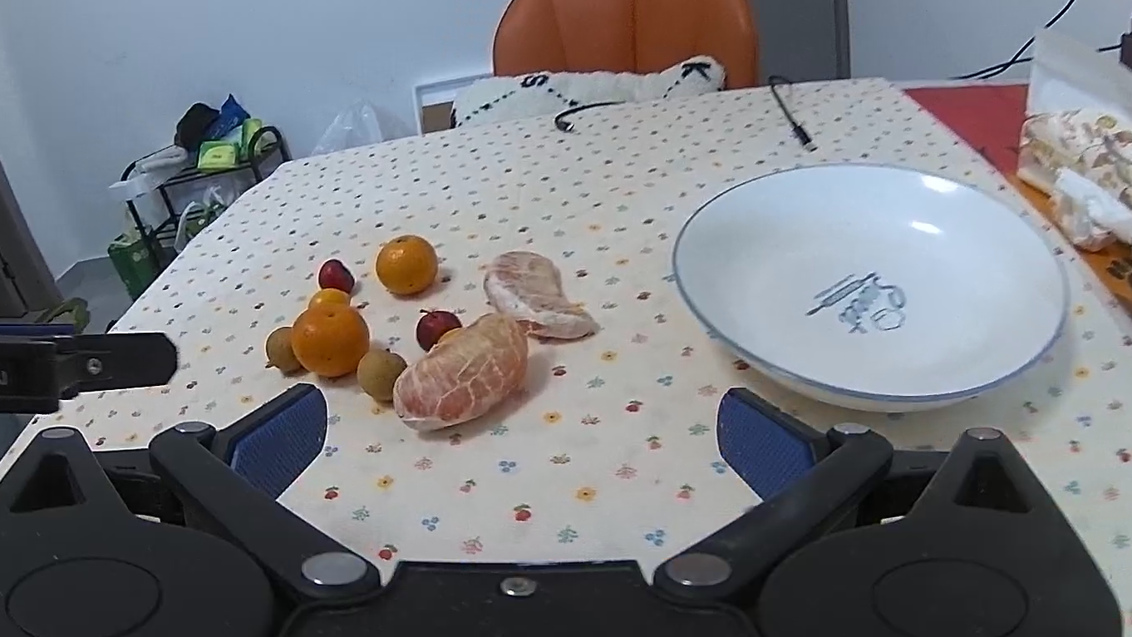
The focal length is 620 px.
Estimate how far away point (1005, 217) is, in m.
0.266
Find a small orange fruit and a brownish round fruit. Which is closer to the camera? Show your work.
Small orange fruit: at (406, 265), depth ≈ 38.3 cm
Brownish round fruit: at (377, 370), depth ≈ 30.0 cm
Comparison: 30.0 < 38.3
Answer: brownish round fruit
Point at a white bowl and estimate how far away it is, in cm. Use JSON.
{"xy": [876, 288], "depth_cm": 29.4}
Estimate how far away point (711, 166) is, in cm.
47.6
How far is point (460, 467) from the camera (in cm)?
25.9
